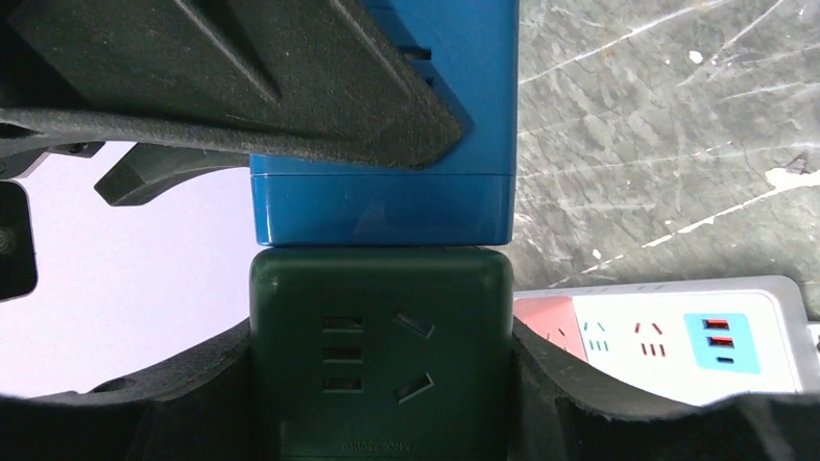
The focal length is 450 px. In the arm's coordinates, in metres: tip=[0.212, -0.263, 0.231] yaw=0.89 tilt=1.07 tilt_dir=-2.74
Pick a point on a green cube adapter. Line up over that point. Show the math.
Green cube adapter: pixel (380, 320)
Where the gripper would land: (730, 196)
Gap right in the picture ≈ 0.041 m (measured in the arm's xy plane; from this camera angle, the point appears left of the landing spot)
Gap up in the picture ≈ 0.028 m (measured in the arm's xy plane; from this camera angle, the point appears below the landing spot)
Picture right, in the arm's axes = (cos(yaw), sin(yaw)) = (cos(0.89), sin(0.89)) = (0.629, 0.777)
Picture up, in the arm's axes = (-sin(yaw), cos(yaw)) = (-0.777, 0.629)
Move = gap right · picture right + gap up · picture up = 0.041 · (0.629, 0.777) + 0.028 · (-0.777, 0.629) = (0.004, 0.049) m
Goal = tip + move = (0.212, -0.263) + (0.004, 0.049) = (0.216, -0.214) m
Distance to move = √(0.004² + 0.049²) = 0.049 m
Lined up before moving (within 0.02 m)? 0.049 ≥ 0.02, so no
